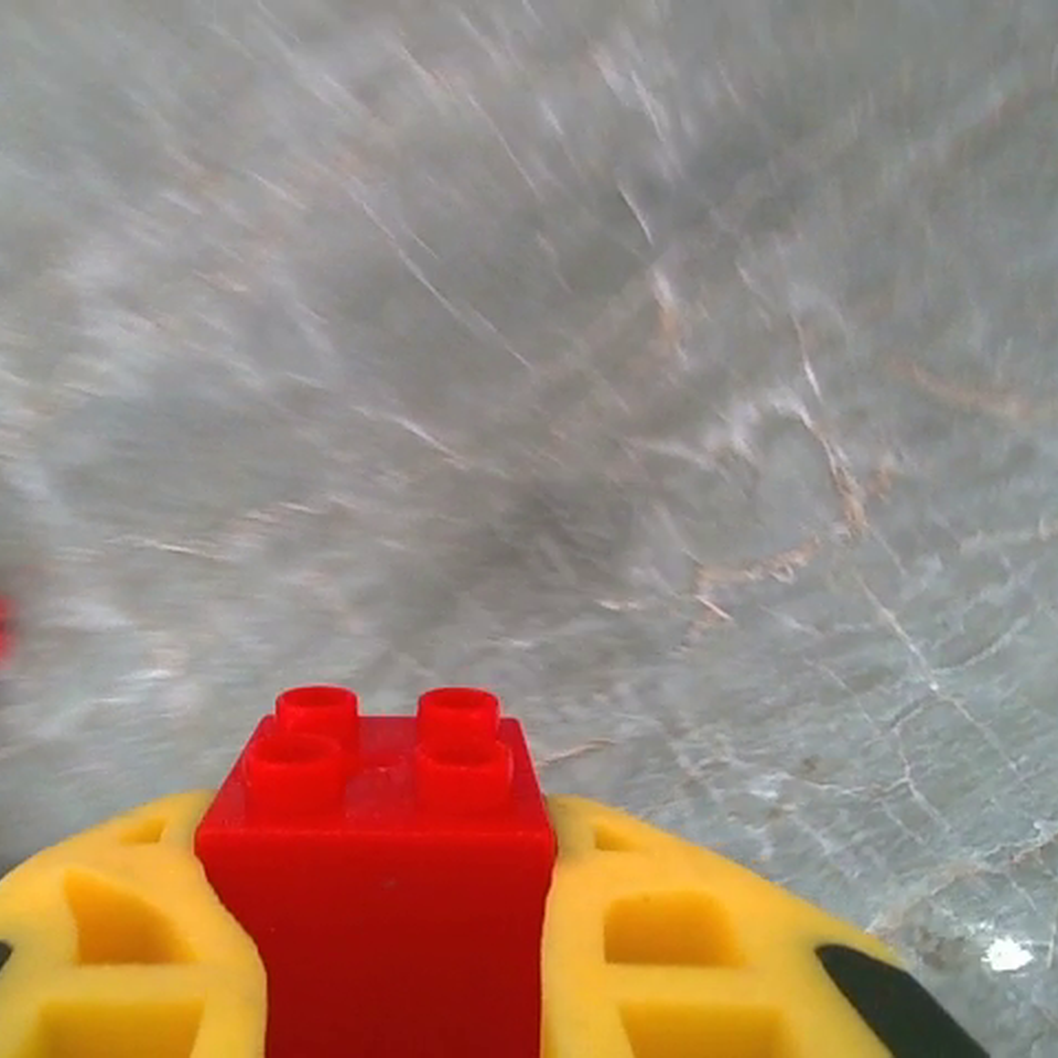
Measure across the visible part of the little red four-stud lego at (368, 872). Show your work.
True size ~ 2.9 cm
Edge pixels: (206, 872), (552, 872)
Apparent size = 552 - 206 = 346 px
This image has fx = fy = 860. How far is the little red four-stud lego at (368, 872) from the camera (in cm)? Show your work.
Distance from the camera = focal length * true size / apparent size = 860 * 2.9 / 346 = 7.2 cm
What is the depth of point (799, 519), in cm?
16.0
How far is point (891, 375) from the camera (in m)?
0.158
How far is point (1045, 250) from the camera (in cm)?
15.4
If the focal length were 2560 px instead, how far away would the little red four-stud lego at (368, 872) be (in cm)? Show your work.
Distance from the camera = focal length * true size / apparent size = 2560 * 2.9 / 346 = 21.5 cm
